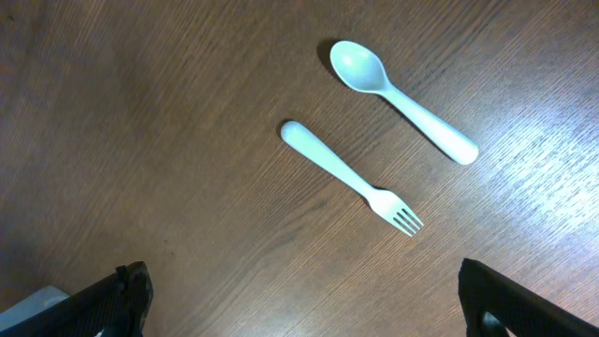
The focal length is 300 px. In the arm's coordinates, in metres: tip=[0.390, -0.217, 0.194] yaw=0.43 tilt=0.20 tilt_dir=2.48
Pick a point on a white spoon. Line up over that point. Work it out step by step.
White spoon: pixel (357, 64)
Where the gripper would land: (318, 153)
Gap right in the image: about 0.032 m
Gap up in the image: about 0.079 m
Image right, in the arm's axes = (cos(yaw), sin(yaw)) = (cos(0.43), sin(0.43)) = (0.909, 0.417)
Image up, in the arm's axes = (-sin(yaw), cos(yaw)) = (-0.417, 0.909)
Move = gap right * image right + gap up * image up = 0.032 * (0.909, 0.417) + 0.079 * (-0.417, 0.909) = (-0.004, 0.085) m
Target = tip + move = (0.390, -0.217) + (-0.004, 0.085) = (0.386, -0.132) m
Distance to move = sqrt((-0.004)^2 + 0.085^2) = 0.085 m
Lined up before moving (within 0.02 m)? 0.085 >= 0.02, so no
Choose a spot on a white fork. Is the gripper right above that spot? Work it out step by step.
White fork: pixel (386, 202)
Where the gripper would land: (318, 153)
Gap right in the image: about 0.066 m
Gap up in the image: about -0.047 m
Image right, in the arm's axes = (cos(yaw), sin(yaw)) = (cos(0.43), sin(0.43)) = (0.909, 0.417)
Image up, in the arm's axes = (-sin(yaw), cos(yaw)) = (-0.417, 0.909)
Move = gap right * image right + gap up * image up = 0.066 * (0.909, 0.417) + (-0.047) * (-0.417, 0.909) = (0.080, -0.015) m
Target = tip + move = (0.390, -0.217) + (0.080, -0.015) = (0.470, -0.232) m
Distance to move = sqrt(0.080^2 + (-0.015)^2) = 0.081 m
Lined up (within 0.02 m)? 0.081 >= 0.02, so no
